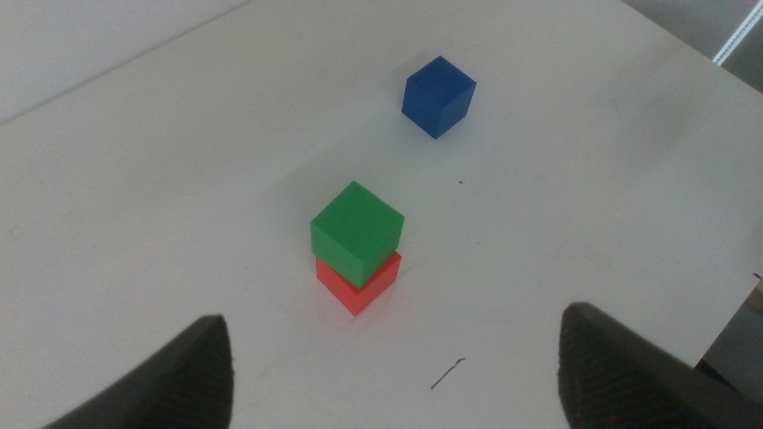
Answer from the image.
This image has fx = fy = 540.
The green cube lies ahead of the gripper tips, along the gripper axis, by 25.1 centimeters.
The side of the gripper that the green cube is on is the left.
